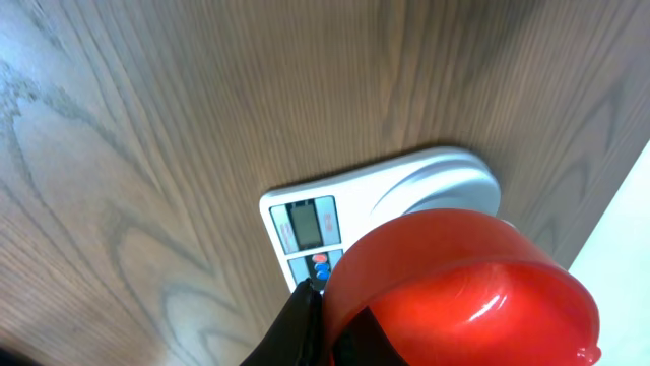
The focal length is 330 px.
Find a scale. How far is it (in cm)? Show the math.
Position in the image: (321, 212)
Edges: (275, 248), (488, 168)
Size in pixels = √((488 - 275)² + (248 - 168)²) = 228 px
Physical size ≈ 20.6 cm
Distance from the camera = focal length · physical size / size in pixels = 330 · 20.6 / 228 = 29.8 cm
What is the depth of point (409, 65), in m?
0.241
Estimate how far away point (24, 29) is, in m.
0.167
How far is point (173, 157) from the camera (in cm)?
23.3
